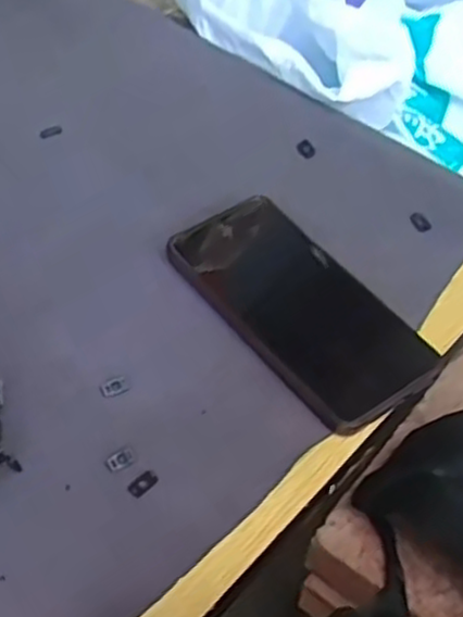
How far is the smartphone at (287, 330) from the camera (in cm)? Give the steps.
Edge pixels: (207, 218), (395, 406)
Physical size parallel to the image plane ≈ 14.9 cm
Size in the image = sqrt((395 - 207)^2 + (406 - 218)^2) = 266 px
Focal length ≈ 820 px
Depth = focal length * physical size / size in the image = 820 * 14.9 / 266 = 45.9 cm
